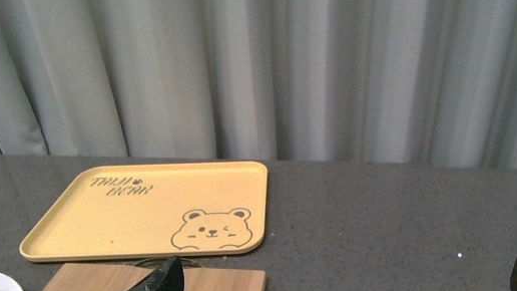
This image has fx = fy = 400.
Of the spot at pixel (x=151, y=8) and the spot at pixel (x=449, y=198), the spot at pixel (x=151, y=8) is higher.
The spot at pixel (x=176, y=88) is 13.3 cm above the table.
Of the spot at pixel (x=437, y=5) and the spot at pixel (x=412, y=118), the spot at pixel (x=437, y=5) is higher.
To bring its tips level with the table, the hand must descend 25.9 cm.
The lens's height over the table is 32.9 cm.
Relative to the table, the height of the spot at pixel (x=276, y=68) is 15.4 cm.
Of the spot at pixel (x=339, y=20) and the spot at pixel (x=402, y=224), the spot at pixel (x=339, y=20) is higher.
